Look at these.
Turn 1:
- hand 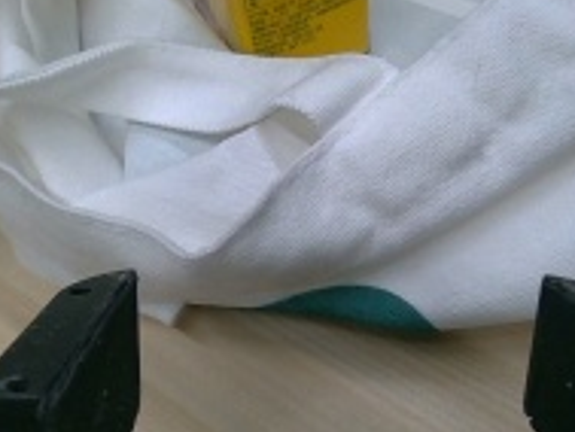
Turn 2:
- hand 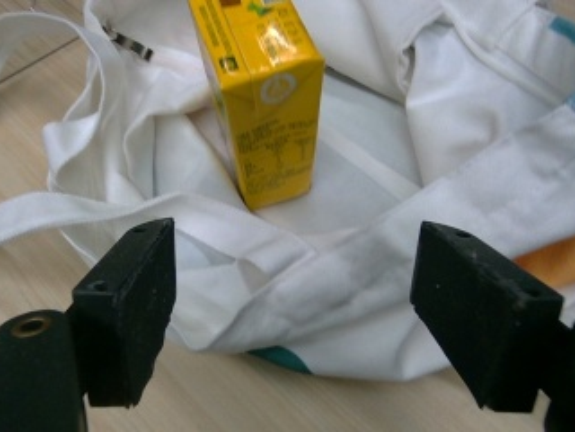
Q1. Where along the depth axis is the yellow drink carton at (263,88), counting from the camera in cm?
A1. ~14.6 cm

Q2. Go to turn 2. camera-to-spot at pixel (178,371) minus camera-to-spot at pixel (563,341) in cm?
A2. ~12.2 cm

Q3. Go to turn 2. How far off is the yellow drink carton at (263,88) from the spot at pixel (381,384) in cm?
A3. ~15.0 cm

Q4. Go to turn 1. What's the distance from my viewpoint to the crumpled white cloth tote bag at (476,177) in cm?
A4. ~14.8 cm

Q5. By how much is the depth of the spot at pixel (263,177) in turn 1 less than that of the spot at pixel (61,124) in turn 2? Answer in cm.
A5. 3.4 cm

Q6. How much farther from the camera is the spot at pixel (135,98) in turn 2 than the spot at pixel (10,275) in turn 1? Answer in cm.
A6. 6.1 cm

